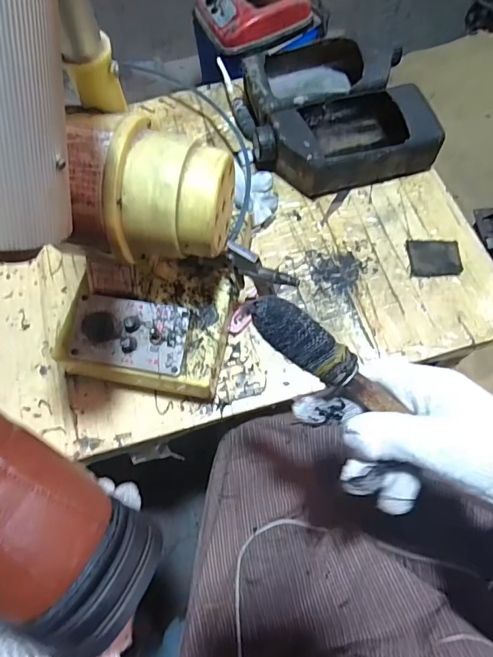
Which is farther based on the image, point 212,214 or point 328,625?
point 328,625

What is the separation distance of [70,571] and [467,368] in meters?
1.002

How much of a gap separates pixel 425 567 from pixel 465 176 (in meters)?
1.159

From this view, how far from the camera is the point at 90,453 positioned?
44.8 centimetres

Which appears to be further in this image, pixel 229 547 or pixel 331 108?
pixel 331 108

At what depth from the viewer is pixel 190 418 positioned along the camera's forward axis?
0.459 meters

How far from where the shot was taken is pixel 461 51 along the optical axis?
1.400 metres

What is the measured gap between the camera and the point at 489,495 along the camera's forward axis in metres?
0.246

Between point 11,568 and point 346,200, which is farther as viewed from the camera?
point 346,200

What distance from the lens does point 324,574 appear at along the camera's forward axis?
1.352 ft

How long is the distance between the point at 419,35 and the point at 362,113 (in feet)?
3.696

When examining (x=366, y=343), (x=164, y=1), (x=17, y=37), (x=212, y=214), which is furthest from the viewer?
(x=164, y=1)

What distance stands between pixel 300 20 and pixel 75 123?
77.6 centimetres

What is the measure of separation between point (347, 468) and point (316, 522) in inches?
13.39

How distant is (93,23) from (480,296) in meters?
0.463

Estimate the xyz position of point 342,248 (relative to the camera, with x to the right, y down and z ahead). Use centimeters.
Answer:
(12.1, -10.0, 53.7)

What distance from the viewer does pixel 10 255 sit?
0.242 metres

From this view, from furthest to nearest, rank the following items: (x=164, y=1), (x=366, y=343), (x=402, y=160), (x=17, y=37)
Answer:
(x=164, y=1) > (x=402, y=160) > (x=366, y=343) > (x=17, y=37)

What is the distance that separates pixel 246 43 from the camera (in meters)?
0.882

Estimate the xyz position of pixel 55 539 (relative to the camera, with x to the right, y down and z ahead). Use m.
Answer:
(-0.095, 0.105, 0.213)

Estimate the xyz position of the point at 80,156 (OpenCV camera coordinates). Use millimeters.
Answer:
(-125, -129, 320)

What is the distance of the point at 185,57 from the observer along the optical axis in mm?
1477

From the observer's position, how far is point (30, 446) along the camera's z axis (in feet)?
0.769
